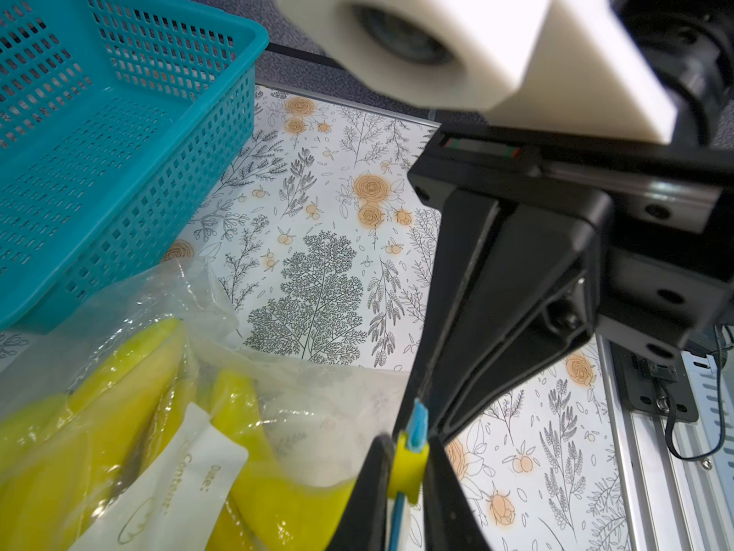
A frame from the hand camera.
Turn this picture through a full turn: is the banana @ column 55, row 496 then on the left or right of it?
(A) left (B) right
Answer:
A
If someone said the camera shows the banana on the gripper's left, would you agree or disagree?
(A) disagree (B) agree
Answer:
B
